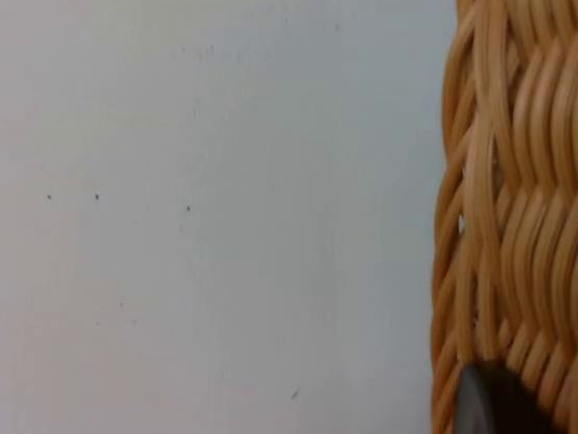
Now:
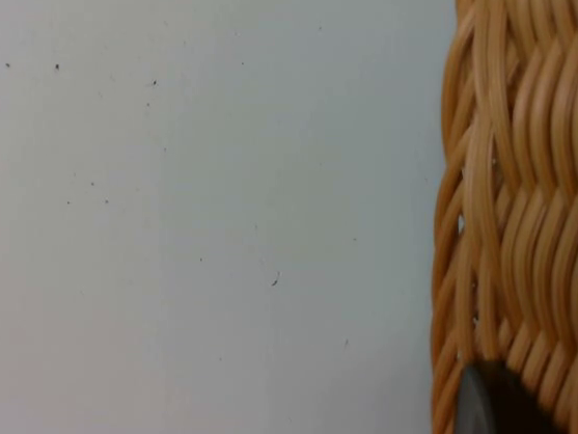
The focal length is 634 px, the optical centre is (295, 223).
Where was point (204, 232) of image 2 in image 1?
[234, 349]
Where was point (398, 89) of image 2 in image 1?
[428, 208]
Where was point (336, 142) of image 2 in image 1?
[366, 260]
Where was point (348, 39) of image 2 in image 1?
[380, 161]
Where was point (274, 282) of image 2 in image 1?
[300, 400]
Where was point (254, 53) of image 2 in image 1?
[290, 176]
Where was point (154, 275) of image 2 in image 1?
[181, 394]
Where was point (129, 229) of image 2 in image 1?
[160, 349]
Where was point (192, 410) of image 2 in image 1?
out of view
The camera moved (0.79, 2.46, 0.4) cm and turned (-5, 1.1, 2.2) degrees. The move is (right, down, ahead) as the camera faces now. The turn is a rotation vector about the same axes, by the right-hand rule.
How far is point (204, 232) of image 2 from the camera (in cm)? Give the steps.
In image 1: (234, 349)
Lens distortion: small
Without the rotation = (234, 349) rotated by (5, -1.1, -2.2) degrees = (226, 295)
Disparity in y = 295 − 232 = 63 px
Pixels from centre = 295 − 223 = 72 px
Depth = (focal length × move down − pixels from centre × move ahead) ÷ disparity = (634 × 2.46 − 72 × 0.4) ÷ 63 = (1559.64 − 28.8) ÷ 63 = 1530.84 ÷ 63 = 24.3 cm
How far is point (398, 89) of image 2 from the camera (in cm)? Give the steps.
In image 1: (428, 208)
Lens distortion: small
Without the rotation = (428, 208) rotated by (5, -1.1, -2.2) degrees = (414, 148)
Disparity in y = 148 − 89 = 59 px
Pixels from centre = 148 − 223 = -75 px
Depth = (focal length × move down − pixels from centre × move ahead) ÷ disparity = (634 × 2.46 − (-75) × 0.4) ÷ 59 = (1559.64 − (-30)) ÷ 59 = 1589.64 ÷ 59 = 26.9 cm
